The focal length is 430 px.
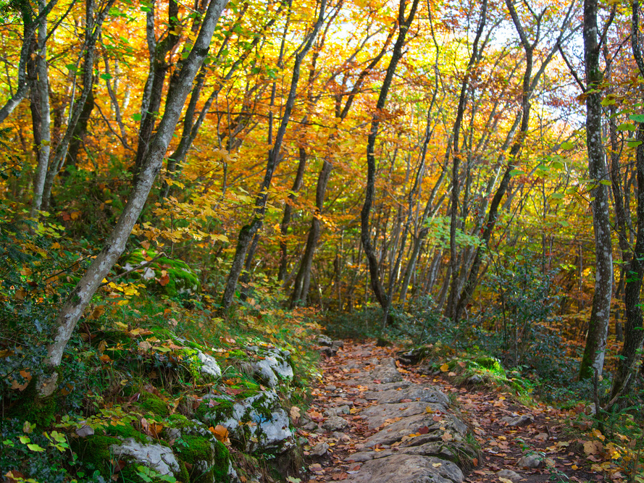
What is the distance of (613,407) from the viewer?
4747 millimetres

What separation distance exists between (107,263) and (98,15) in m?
4.54

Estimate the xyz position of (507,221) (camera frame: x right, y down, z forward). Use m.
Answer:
(5.61, -0.59, 12.99)

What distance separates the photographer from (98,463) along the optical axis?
2.59 metres

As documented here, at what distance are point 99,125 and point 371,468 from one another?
1064cm

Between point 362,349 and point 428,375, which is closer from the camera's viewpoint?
point 428,375

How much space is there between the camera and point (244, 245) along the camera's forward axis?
278 inches

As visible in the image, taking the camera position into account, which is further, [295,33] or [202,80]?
[295,33]

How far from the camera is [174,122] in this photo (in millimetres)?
3343

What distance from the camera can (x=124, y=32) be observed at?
11317 mm

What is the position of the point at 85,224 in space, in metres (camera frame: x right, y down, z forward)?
(-3.88, -0.29, 7.06)

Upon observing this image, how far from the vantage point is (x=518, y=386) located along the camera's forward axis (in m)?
6.48

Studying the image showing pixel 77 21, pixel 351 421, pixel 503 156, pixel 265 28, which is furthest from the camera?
pixel 503 156

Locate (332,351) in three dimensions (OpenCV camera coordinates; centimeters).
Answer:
(24, 258, 1006)

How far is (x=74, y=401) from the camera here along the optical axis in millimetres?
2839

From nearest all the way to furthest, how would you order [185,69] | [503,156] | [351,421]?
1. [185,69]
2. [351,421]
3. [503,156]

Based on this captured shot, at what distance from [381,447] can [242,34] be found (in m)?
5.85

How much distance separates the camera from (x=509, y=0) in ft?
29.2

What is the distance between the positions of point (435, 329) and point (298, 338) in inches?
125

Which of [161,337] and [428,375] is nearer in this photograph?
[161,337]

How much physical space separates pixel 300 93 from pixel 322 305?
30.1 feet

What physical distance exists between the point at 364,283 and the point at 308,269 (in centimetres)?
592

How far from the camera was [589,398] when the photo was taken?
6180 mm
